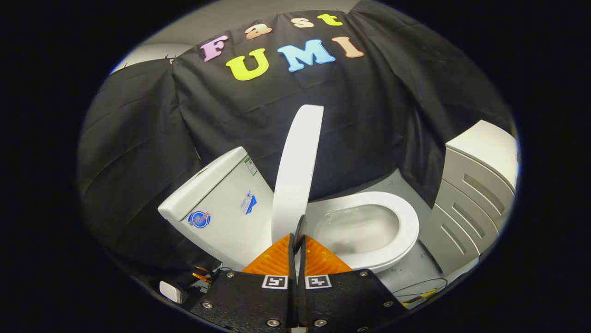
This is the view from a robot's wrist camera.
depth from camera for the seat @ (406, 231)
Give it in millimetres.
290

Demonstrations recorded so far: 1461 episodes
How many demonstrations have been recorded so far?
So far, 1461 episodes have been recorded.

Which has the larger distance to the camera, the surface at (373, 163) or the surface at (400, 81)?
surface at (373, 163)

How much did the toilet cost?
I can't tell the toilet's price from this photo.

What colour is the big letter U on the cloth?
Yellow-green

How far is it from the seat @ (406, 231) over to the surface at (352, 171) in millimetres?
919

What distance is the surface at (189, 93) from the camera at in millimetres?
822

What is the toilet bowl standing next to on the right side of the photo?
It is next to a set of drawers.

